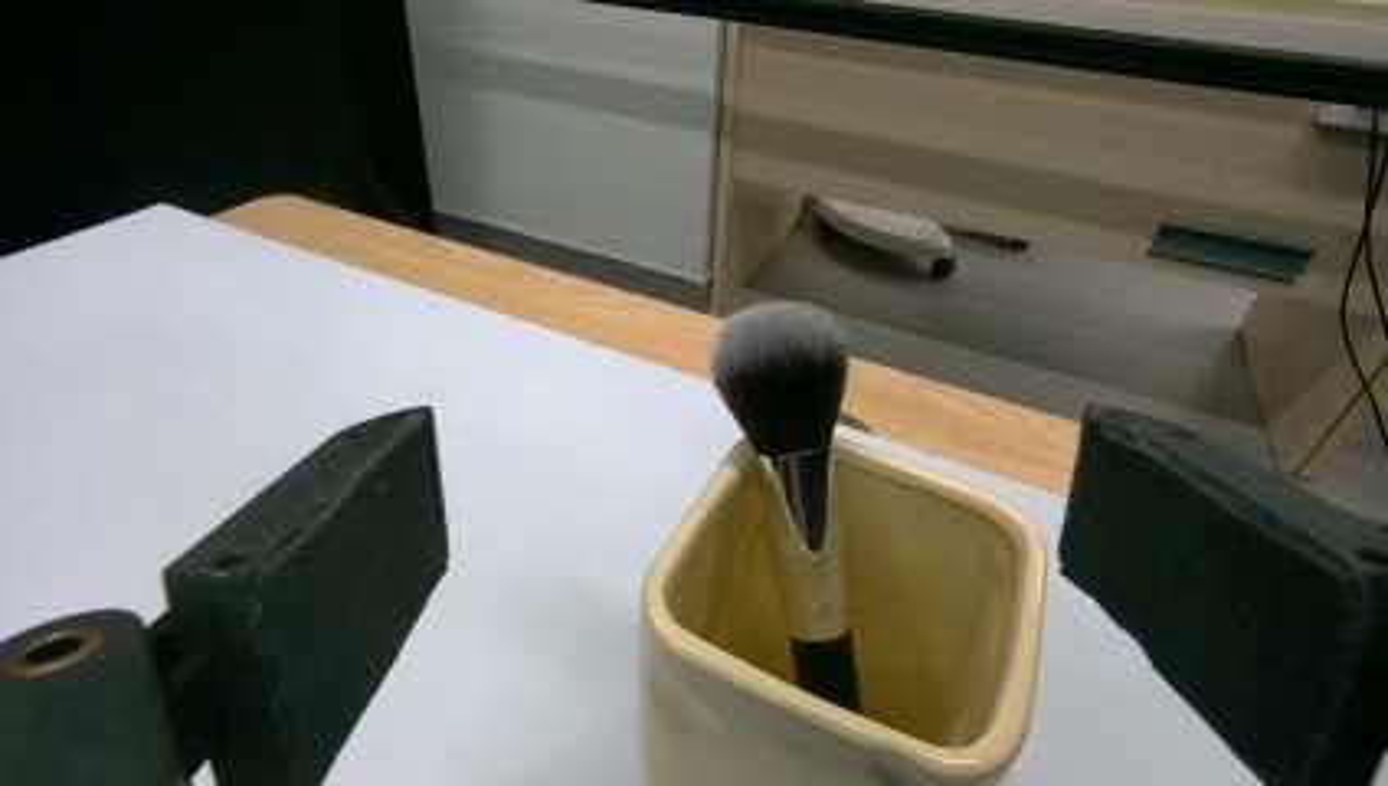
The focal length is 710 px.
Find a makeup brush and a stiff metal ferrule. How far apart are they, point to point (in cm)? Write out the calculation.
Makeup brush: at (784, 342), depth ≈ 17.3 cm
Stiff metal ferrule: at (797, 499), depth ≈ 18.1 cm
Offset in the image plane ≈ 4.0 cm
Depth offset = 18.1 − 17.3 = 0.8 cm
Straight-line distance = √(offset in the image plane² + depth offset²) = √(4.0² + 0.8²) = 4.1 cm
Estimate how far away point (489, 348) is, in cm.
41.6
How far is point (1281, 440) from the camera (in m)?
1.29
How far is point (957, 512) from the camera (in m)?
0.18
